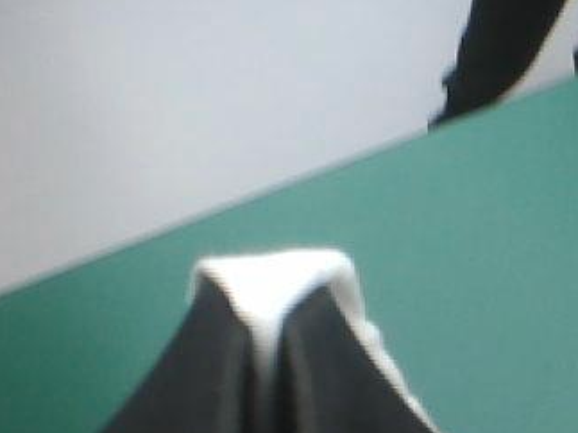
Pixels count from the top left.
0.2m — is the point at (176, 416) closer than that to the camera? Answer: yep
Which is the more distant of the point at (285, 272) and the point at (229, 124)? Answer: the point at (229, 124)
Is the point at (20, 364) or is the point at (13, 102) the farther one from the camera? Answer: the point at (13, 102)
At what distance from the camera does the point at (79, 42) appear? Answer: 2.10m
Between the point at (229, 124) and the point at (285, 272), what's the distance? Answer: 1.77m
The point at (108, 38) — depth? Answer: 2.09m
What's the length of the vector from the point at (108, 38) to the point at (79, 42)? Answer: 0.07m
